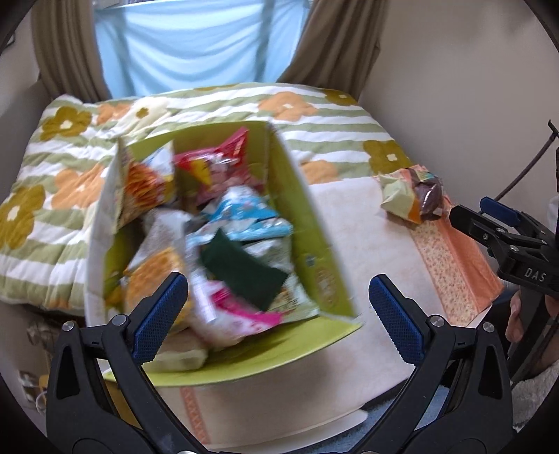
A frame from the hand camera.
Depth check: which is nearer the camera, the point at [167, 343] or the point at [259, 59]?
A: the point at [259, 59]
B: the point at [167, 343]
-> B
Pick the farther one: the point at [274, 331] or the point at [198, 66].
A: the point at [274, 331]
B: the point at [198, 66]
-> B
The point at [213, 283] or the point at [222, 116], farther from camera?
A: the point at [213, 283]
B: the point at [222, 116]
-> B
Tell me how far into the scene the point at [349, 91] sits, measured from the camera.
A: 1277 mm
B: 2719 mm
-> A
How far off is the point at [167, 343] from the point at [222, 116]?
A: 1408 mm
B: 898 mm
-> B
